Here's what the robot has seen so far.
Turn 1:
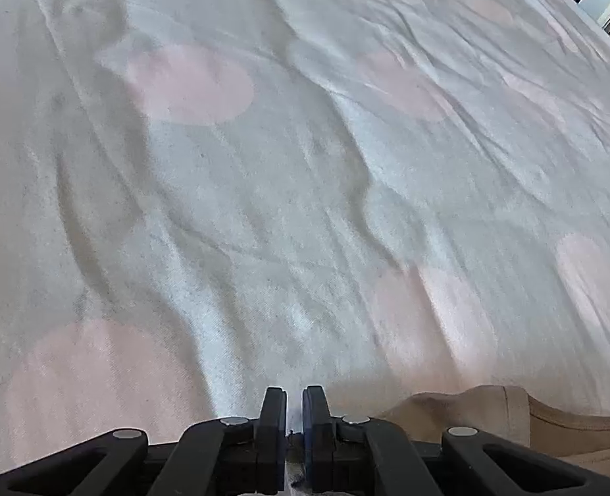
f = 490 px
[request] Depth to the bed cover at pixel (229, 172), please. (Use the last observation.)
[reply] about 0.227 m
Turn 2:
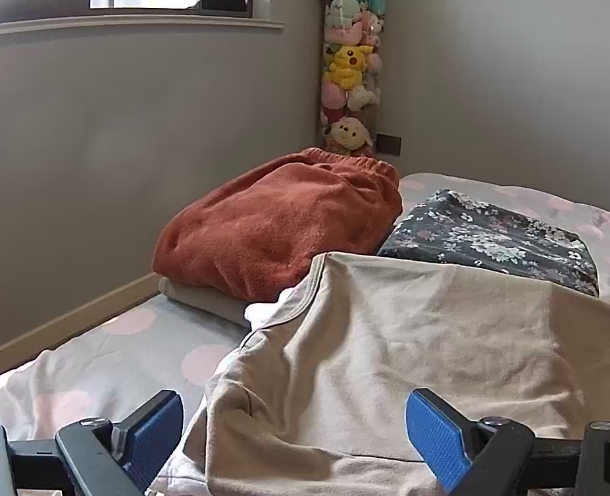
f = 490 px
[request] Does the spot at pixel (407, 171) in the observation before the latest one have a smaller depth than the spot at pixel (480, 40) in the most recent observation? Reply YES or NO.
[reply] YES
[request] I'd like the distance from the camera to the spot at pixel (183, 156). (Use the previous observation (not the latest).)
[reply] about 0.223 m
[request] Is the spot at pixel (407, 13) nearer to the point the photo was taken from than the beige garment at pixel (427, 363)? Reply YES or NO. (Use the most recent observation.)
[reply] NO
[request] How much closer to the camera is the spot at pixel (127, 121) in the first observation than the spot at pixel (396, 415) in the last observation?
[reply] 0.048 m
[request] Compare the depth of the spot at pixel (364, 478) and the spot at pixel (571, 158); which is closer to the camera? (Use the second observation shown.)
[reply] the spot at pixel (364, 478)
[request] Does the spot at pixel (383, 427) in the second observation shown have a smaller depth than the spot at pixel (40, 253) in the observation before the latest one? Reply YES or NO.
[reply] NO
